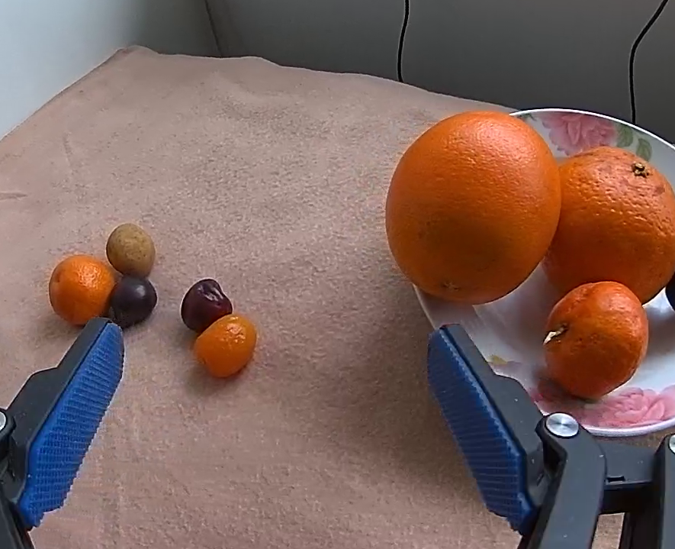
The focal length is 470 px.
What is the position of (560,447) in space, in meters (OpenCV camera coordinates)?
(0.041, 0.032, 0.075)

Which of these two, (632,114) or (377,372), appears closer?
(377,372)

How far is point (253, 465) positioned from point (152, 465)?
4.3 cm

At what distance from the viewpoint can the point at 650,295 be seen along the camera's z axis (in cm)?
16.4

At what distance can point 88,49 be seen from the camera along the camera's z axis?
1.255 feet

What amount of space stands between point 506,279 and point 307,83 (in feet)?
0.80

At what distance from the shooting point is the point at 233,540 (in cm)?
15.6

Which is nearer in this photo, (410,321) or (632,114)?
(410,321)

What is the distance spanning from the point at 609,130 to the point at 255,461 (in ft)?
0.81

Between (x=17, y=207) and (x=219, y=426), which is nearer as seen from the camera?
(x=219, y=426)

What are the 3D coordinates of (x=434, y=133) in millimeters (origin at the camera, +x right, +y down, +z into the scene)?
(35, -48, 156)

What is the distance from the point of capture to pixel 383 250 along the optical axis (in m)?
0.23

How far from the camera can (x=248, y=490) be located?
16.8cm

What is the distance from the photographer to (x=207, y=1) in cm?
49.8

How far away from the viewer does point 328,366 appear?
7.91 inches

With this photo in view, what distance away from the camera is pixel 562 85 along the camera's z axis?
0.38 meters

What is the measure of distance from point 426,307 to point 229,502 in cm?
10.7

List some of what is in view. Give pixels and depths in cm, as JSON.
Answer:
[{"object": "brownish fruit", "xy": [130, 249], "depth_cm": 22.9}, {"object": "small mandarin", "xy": [225, 346], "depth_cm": 19.1}]
